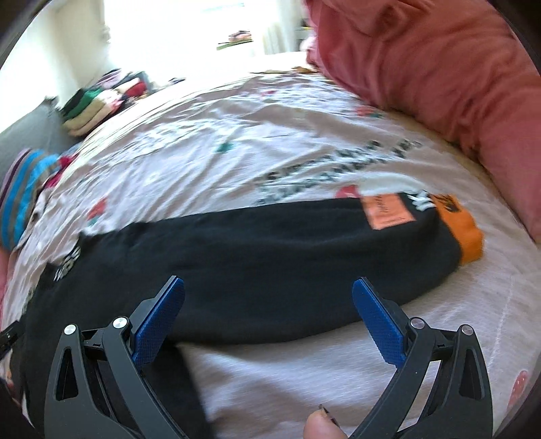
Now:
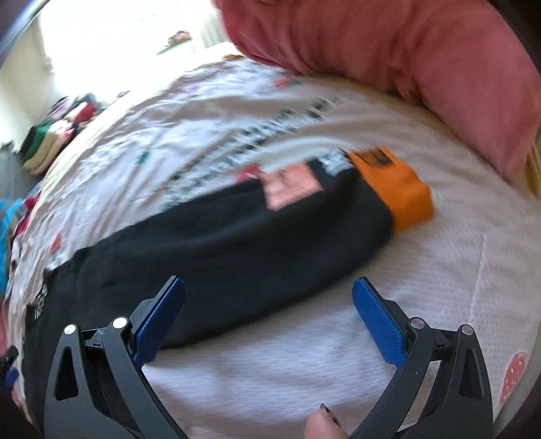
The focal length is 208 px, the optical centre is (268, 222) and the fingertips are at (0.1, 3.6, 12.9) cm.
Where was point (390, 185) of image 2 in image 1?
[458, 228]
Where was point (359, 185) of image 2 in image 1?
[439, 223]
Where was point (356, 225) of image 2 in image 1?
[436, 254]
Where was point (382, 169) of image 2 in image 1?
[453, 213]
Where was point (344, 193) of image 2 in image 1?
[428, 227]
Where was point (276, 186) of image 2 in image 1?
[375, 209]
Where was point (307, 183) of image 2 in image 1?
[401, 212]
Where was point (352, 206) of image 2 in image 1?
[434, 238]
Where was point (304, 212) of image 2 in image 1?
[401, 236]
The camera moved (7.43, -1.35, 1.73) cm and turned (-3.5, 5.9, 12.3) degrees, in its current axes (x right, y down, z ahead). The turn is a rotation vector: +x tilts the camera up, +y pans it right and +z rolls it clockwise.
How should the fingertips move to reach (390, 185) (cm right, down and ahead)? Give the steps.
Match in image 1: (458, 228)
Lens distortion: too large to triangulate
Estimated depth ≈ 14.1 cm
Right of the camera ≈ 9.5 cm
Down from the camera ≈ -2.9 cm
Offset = (right, down, depth) - fingertips = (9.5, -2.9, 14.1) - (0.1, 3.6, 12.9) = (9.4, -6.5, 1.2) cm
Between the fingers? no
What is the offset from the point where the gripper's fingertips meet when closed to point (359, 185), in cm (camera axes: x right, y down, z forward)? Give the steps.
Match in image 1: (439, 223)
Lens distortion: too large to triangulate
Estimated depth ≈ 14.9 cm
Right of the camera ≈ 7.0 cm
Down from the camera ≈ -2.8 cm
Offset = (right, down, depth) - fingertips = (7.0, -2.8, 14.9) - (0.1, 3.6, 12.9) = (6.9, -6.4, 2.0) cm
Between the fingers? no
